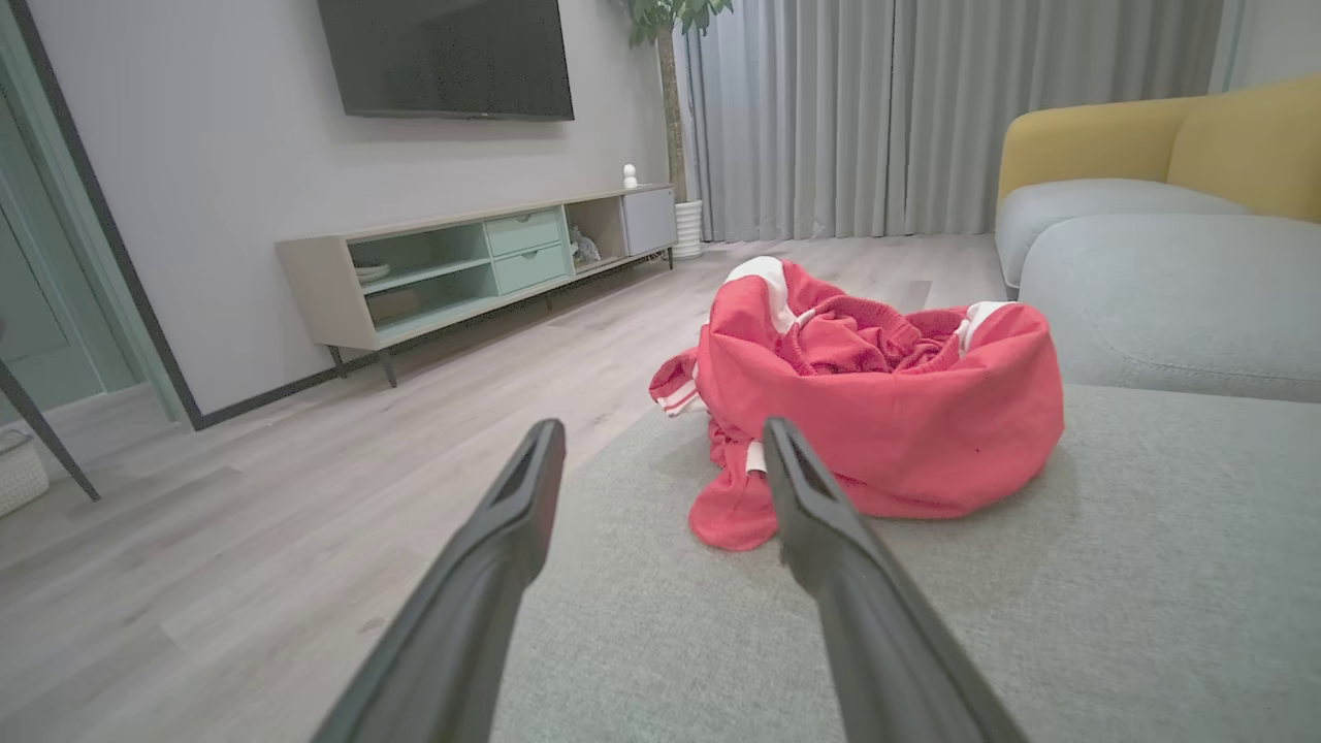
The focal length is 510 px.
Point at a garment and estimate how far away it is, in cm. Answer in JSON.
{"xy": [888, 413], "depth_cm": 23.3}
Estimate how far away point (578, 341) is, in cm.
195.5
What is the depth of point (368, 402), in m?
1.59
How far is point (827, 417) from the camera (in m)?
0.24
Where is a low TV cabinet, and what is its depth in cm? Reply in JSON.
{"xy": [486, 258], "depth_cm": 195.2}
